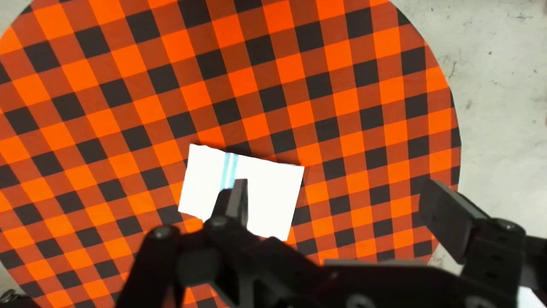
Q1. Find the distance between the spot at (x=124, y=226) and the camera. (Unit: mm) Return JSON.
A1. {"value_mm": 611}

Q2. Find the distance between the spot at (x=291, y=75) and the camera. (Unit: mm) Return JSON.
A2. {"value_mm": 517}

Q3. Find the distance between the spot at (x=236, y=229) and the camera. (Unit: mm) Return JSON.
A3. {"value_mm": 111}

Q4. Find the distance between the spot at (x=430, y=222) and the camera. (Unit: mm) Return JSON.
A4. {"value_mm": 152}

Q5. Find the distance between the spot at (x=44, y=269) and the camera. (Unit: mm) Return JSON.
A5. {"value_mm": 639}

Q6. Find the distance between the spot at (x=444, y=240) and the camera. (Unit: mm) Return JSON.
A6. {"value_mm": 141}

